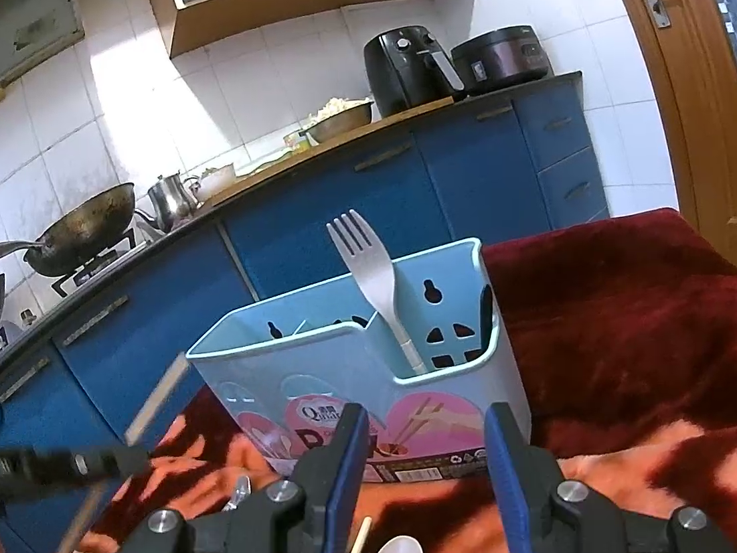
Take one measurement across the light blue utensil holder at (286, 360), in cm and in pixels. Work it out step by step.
Real span ≈ 12.5 cm
Opposite edges: (328, 280), (387, 481)
Apparent span = √((387 - 328)² + (481 - 280)²) = 209 px
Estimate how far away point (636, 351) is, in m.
0.236
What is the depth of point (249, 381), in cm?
21.5
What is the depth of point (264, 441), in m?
0.244
